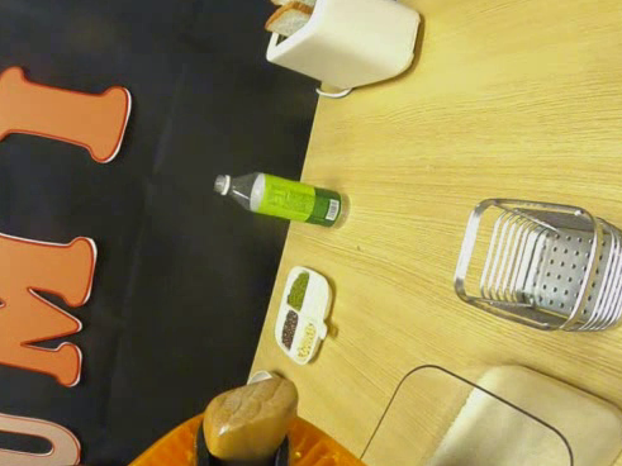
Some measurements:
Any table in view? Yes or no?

yes

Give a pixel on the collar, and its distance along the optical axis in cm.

I don't see the collar anywhere in the frame.

